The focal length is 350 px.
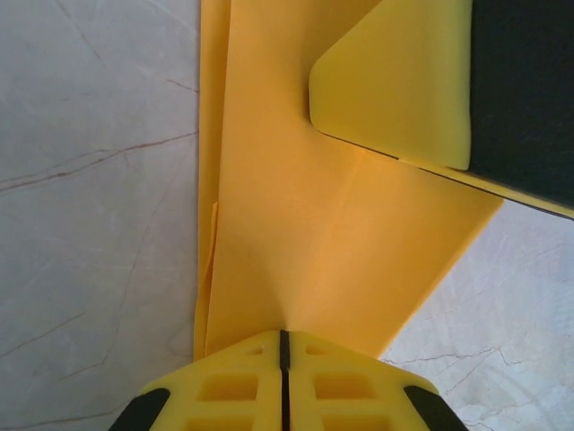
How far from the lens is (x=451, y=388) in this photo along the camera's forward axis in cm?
14.5

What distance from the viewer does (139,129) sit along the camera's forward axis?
6.8 cm

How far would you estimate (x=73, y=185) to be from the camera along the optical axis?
0.210 ft

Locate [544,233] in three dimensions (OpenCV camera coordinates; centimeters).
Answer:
(12.4, 0.8, 16.4)

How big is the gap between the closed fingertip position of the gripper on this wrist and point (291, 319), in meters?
0.008

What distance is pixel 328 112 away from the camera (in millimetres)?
77

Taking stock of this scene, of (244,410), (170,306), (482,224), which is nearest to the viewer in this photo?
(244,410)

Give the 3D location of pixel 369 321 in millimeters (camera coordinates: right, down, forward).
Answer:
(27, 33, 110)

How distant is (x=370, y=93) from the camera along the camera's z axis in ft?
0.216

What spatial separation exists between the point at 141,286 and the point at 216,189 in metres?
0.026

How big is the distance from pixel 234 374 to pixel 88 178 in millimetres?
47

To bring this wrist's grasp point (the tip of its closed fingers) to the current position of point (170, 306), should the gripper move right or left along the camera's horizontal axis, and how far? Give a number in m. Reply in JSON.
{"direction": "left", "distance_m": 0.025}

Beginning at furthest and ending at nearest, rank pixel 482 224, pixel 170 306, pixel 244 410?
pixel 482 224, pixel 170 306, pixel 244 410

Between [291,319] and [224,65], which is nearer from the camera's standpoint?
[224,65]

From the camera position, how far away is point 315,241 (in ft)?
0.307

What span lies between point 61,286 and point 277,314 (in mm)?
49

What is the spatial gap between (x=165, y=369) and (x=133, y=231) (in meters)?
0.033

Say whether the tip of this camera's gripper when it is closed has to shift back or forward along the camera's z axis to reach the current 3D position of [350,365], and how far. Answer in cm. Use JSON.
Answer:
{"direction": "back", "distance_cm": 2.3}

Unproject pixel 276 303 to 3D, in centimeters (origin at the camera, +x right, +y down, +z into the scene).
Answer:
(-0.1, 2.2, 9.0)

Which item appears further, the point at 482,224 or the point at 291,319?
the point at 482,224

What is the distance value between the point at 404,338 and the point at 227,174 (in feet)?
0.288

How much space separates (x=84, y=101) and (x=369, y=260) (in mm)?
82

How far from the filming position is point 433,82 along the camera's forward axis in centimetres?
5.5

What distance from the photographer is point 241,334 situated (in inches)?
3.42

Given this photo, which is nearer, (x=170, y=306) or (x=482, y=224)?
(x=170, y=306)

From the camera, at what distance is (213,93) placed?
74 millimetres

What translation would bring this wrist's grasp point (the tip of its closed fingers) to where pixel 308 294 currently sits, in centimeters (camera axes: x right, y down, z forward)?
(0.7, -1.4, 0.3)
